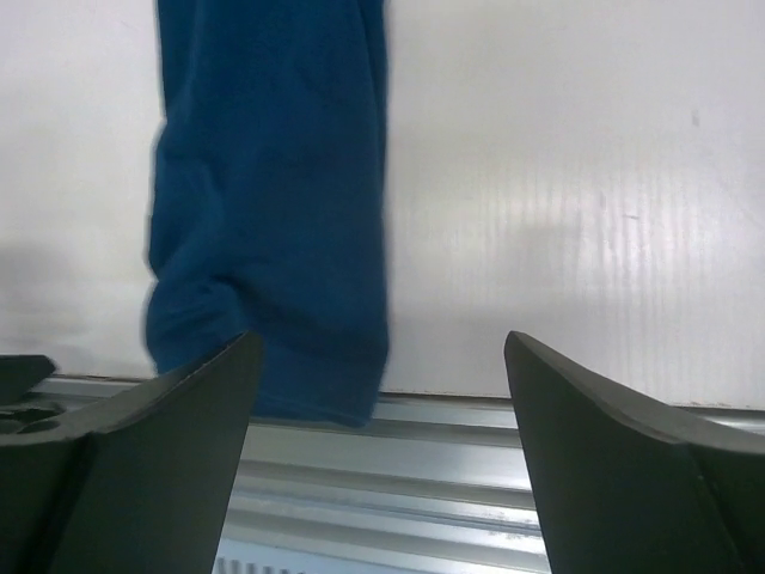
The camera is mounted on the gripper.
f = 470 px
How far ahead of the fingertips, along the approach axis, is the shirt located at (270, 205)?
10.0 cm
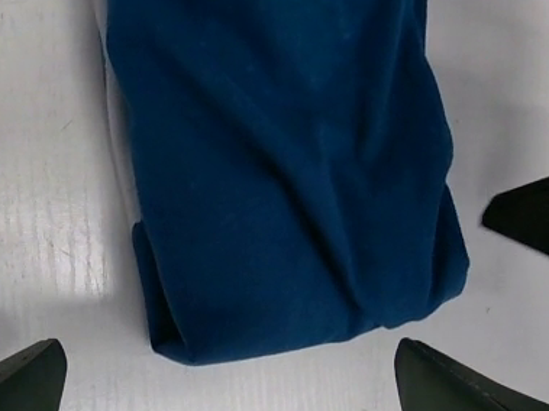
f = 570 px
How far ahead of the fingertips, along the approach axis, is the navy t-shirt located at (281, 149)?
7.2 cm
